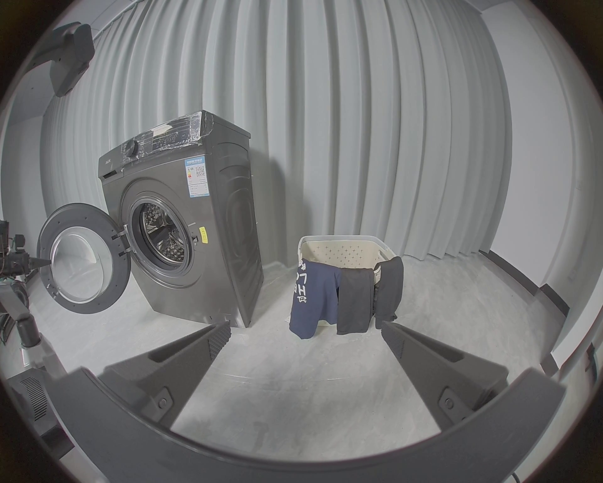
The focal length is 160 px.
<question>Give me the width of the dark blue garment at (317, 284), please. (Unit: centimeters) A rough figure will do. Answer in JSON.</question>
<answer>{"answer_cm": 16}</answer>
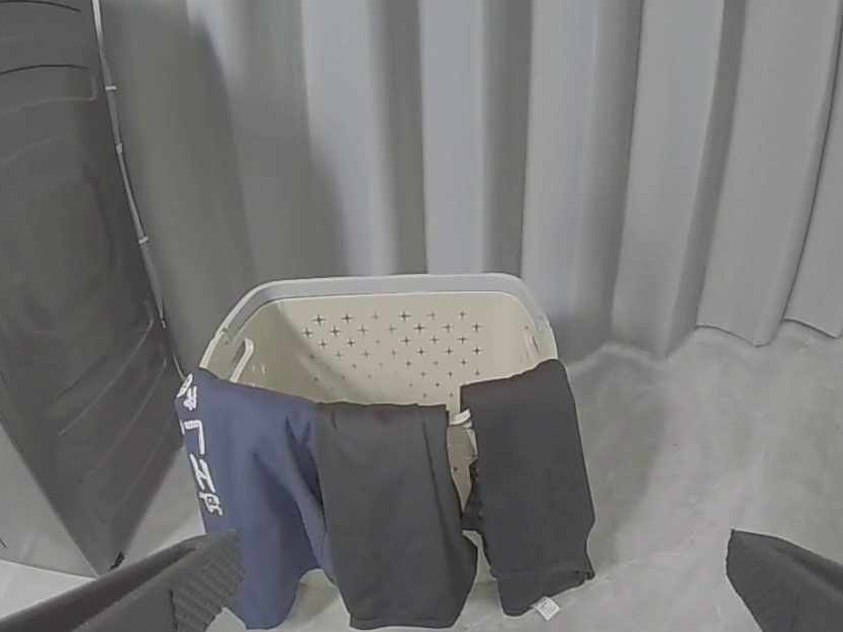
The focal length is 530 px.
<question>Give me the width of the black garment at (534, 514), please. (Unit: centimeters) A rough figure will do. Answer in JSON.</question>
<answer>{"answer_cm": 12}</answer>
